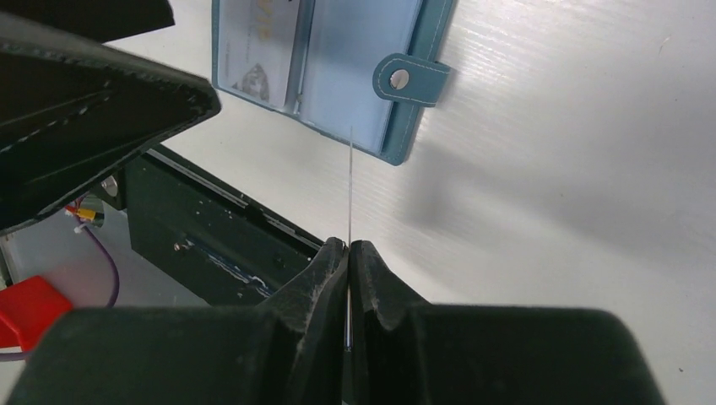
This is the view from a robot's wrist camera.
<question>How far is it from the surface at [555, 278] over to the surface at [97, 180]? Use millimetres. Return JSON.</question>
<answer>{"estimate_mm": 221}</answer>
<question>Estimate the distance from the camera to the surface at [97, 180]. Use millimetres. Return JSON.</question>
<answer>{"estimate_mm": 123}</answer>
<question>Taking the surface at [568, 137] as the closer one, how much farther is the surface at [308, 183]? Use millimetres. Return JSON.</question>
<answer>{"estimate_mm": 91}</answer>
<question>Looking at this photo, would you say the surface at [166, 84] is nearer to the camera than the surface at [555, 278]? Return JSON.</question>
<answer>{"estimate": true}</answer>
